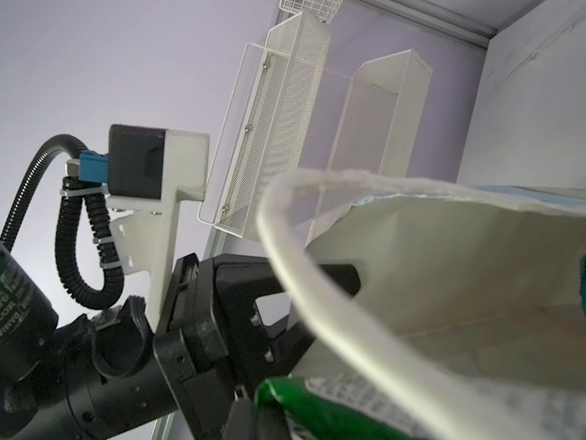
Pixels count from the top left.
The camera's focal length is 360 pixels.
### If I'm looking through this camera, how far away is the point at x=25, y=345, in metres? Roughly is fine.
0.15 metres

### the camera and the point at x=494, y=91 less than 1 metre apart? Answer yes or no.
Yes

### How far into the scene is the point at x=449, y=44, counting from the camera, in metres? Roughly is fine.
0.74 metres

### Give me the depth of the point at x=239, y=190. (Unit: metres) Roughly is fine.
0.62 metres

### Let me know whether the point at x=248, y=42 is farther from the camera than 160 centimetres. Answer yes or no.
No

